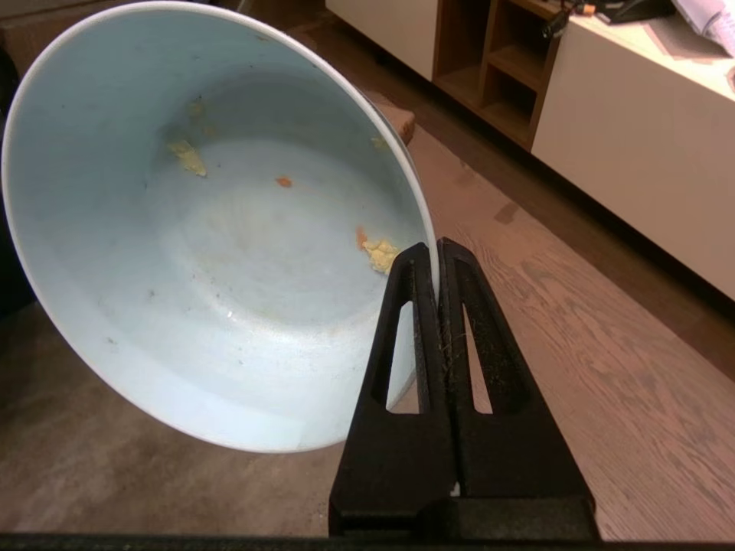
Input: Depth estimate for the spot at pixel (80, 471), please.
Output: It's 30.9 inches away.
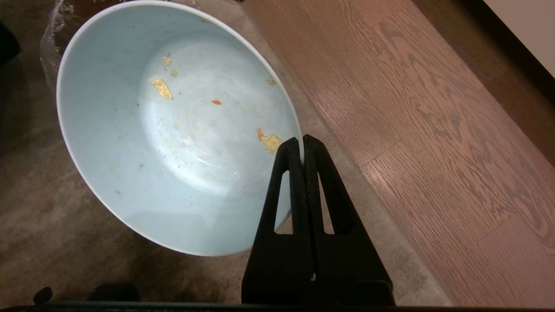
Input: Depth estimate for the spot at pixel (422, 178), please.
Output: It's 28.5 inches away.
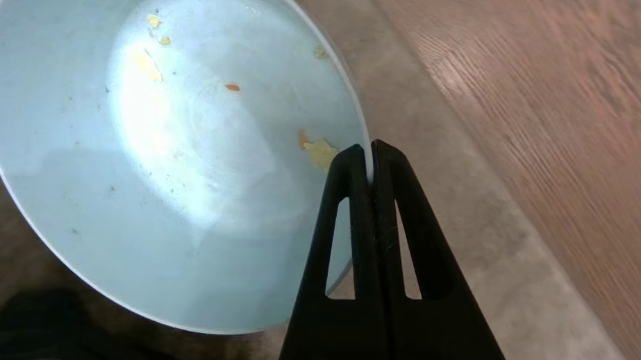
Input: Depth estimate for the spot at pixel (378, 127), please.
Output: It's 25.8 inches away.
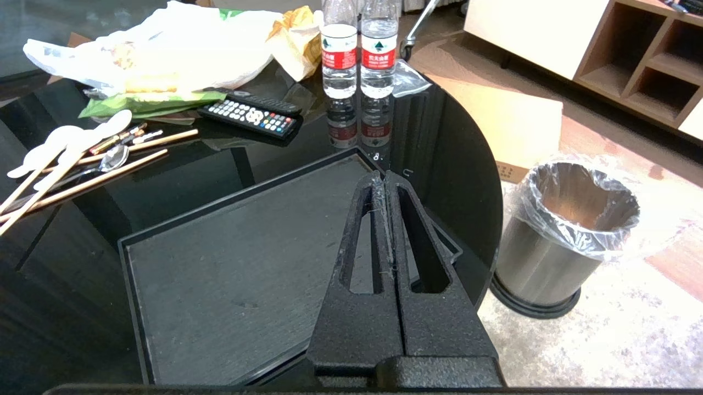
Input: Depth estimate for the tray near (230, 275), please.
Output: It's 16.2 inches away.
